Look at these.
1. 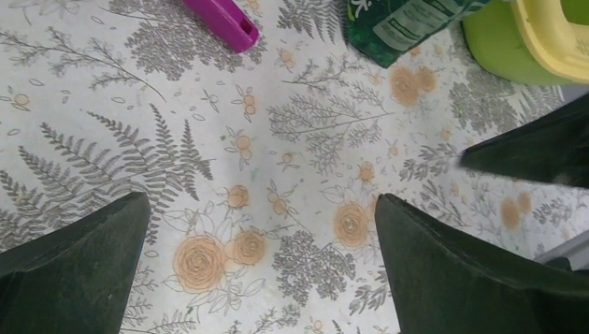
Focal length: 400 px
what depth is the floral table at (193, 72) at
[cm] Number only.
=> 30.6
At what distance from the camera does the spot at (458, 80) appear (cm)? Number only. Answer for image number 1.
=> 50.2
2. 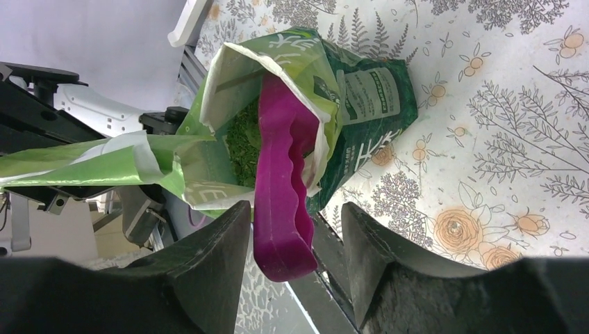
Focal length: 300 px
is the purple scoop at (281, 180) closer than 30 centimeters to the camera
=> Yes
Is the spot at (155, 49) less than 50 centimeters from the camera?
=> No
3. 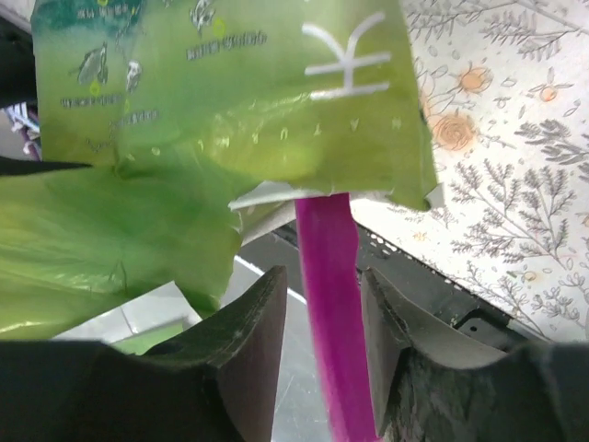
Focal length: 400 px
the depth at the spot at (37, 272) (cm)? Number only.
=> 15.8
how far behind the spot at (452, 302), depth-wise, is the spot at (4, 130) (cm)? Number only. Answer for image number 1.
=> 13.7
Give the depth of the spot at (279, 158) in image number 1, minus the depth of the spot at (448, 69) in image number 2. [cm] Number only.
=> 6.9
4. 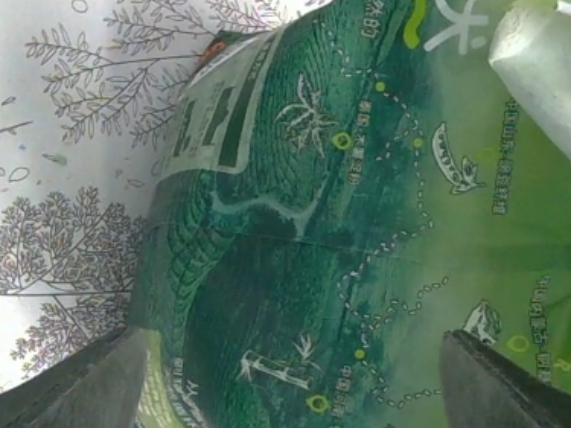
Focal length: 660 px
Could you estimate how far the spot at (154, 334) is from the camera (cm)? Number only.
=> 21.8
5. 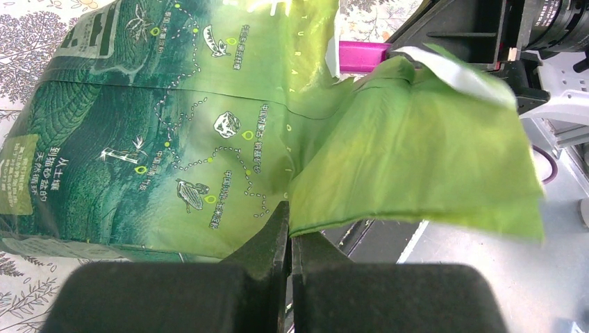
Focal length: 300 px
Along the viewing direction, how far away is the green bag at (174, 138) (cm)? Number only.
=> 16.0
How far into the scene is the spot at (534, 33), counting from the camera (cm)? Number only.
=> 23.6
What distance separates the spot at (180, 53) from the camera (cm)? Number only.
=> 17.1
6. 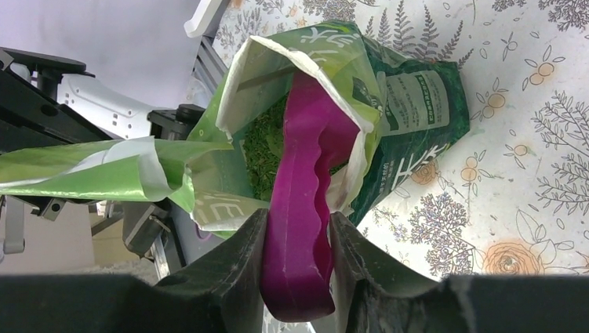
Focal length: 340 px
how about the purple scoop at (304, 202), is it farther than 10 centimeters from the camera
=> Yes
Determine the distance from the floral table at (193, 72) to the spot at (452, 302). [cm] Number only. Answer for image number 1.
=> 26.3
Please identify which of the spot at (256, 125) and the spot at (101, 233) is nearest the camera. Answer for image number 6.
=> spot at (256, 125)
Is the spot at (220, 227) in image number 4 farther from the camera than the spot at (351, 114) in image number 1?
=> No
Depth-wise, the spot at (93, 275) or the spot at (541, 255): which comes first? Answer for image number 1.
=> spot at (93, 275)
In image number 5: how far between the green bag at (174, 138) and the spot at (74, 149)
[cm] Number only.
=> 5.1
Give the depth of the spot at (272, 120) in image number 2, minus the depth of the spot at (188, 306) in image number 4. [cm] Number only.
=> -3.5
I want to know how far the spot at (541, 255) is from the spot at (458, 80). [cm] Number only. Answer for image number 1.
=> 25.2
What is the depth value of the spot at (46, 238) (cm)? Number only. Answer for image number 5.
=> 15.1
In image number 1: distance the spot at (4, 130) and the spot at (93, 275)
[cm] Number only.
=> 18.7
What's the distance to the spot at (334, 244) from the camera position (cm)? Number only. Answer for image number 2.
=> 37.5
